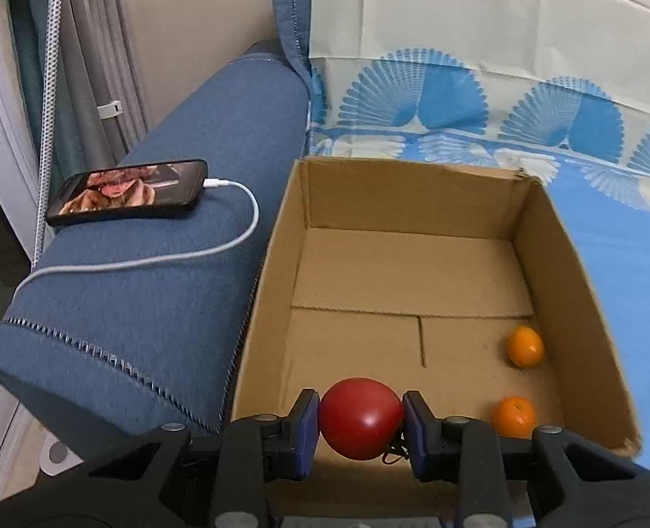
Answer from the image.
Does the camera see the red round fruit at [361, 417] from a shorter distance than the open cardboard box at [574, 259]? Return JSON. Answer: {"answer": true}
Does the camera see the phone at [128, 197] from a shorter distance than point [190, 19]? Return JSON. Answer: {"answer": true}
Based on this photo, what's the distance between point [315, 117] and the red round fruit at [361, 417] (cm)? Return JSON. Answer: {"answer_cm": 70.0}
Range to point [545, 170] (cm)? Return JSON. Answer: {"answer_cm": 67.8}
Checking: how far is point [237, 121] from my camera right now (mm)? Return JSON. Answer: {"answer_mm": 523}
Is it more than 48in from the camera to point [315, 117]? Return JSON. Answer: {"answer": false}
